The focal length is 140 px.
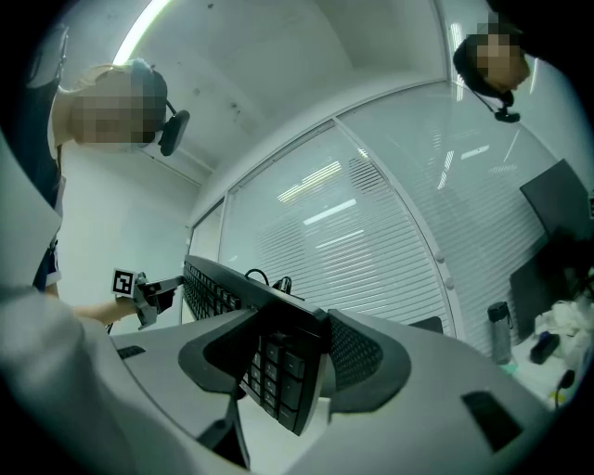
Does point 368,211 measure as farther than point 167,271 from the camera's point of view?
No

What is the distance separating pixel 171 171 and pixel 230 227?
1952 millimetres

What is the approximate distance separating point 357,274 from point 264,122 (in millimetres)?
1751

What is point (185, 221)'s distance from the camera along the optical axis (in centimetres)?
167.3

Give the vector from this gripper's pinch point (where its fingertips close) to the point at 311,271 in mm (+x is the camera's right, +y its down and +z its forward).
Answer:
(75, 72, 438)

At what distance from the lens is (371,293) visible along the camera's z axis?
1.340 ft

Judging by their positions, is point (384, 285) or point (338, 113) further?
point (338, 113)

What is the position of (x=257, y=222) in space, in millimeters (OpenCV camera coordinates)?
(-217, -106, 804)

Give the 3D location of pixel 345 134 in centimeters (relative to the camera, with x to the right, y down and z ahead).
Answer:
(29.8, -61.1, 67.1)

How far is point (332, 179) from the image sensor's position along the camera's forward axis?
628 millimetres

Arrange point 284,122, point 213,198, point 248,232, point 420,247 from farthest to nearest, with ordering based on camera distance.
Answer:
1. point 213,198
2. point 284,122
3. point 248,232
4. point 420,247

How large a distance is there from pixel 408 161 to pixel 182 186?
267.4cm

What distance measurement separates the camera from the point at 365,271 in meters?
0.443

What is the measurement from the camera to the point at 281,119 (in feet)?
3.695

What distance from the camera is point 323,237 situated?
0.565 meters

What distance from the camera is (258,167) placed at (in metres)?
1.001

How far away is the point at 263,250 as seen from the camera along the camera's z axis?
71.2cm

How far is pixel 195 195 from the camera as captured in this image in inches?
73.76

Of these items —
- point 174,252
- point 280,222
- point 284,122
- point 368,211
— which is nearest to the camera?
point 368,211

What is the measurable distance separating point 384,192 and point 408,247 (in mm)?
233

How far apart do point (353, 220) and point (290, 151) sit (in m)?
0.702

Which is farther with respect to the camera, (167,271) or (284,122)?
(167,271)

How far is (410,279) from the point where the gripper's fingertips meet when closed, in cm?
45.6

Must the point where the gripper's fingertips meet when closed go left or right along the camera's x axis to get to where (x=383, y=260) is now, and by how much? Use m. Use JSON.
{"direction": "right", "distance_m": 0.308}

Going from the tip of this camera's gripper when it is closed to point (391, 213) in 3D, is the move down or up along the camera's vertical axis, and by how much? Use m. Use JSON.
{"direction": "up", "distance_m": 0.149}

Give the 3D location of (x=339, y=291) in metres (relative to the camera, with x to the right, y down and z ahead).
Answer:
(0.159, 0.183, 0.465)

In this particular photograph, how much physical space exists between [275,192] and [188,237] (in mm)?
1462
